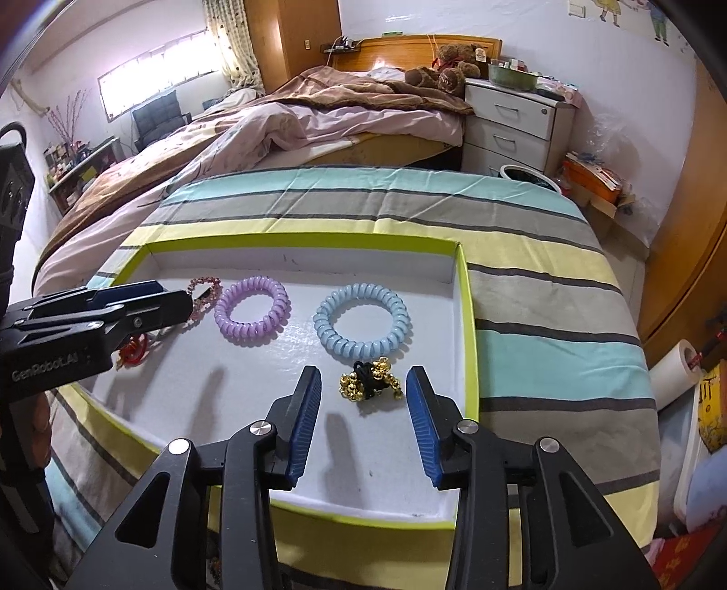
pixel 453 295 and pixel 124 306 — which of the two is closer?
pixel 124 306

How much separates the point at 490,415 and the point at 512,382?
0.077ft

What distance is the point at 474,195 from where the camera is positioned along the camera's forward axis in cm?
25.3

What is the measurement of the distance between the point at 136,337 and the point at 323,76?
6.835 ft

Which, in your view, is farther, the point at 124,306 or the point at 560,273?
the point at 560,273

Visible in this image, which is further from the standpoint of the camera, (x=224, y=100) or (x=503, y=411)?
(x=224, y=100)

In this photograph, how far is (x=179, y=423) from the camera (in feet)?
0.423

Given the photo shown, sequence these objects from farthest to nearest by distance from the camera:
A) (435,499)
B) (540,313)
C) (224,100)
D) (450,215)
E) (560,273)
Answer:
(224,100) > (450,215) > (560,273) > (540,313) > (435,499)

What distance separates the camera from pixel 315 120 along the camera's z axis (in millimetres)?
739

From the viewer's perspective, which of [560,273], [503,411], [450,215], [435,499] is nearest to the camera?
[435,499]

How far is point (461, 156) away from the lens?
1.085m

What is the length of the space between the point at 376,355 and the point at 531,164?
3.678 feet

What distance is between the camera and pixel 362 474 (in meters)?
0.112

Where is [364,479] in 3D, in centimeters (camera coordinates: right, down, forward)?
(0.1, 7.9, 11.0)

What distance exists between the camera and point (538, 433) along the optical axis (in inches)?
4.36

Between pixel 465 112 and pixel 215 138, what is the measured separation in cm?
95.3

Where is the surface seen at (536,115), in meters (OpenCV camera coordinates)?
(0.635, -0.685, 0.685)

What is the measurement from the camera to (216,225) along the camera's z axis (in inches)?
10.51

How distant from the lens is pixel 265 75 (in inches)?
71.40

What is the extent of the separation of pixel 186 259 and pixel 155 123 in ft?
8.680

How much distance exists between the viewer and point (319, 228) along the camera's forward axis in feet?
0.781

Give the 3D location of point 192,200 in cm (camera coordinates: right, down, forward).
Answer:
(-23.8, -14.8, 32.3)

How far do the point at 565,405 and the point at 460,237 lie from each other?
0.150 metres
